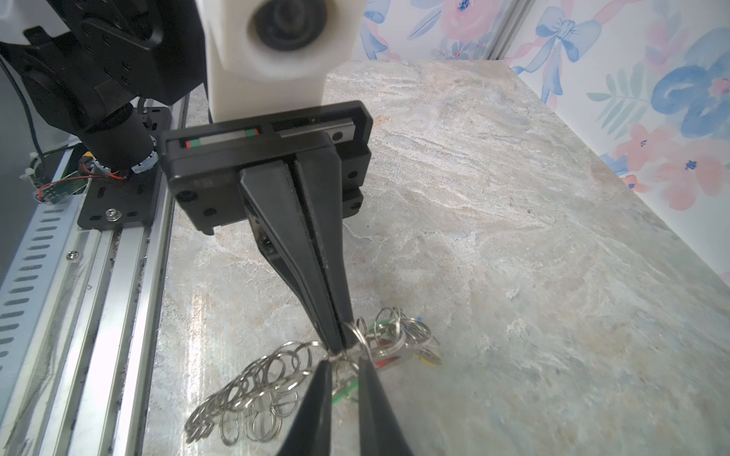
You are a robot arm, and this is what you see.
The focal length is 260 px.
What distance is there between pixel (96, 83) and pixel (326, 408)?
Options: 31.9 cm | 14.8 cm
31.9 cm
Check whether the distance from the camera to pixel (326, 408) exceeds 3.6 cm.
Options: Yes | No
Yes
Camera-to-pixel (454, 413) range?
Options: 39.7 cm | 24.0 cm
24.0 cm
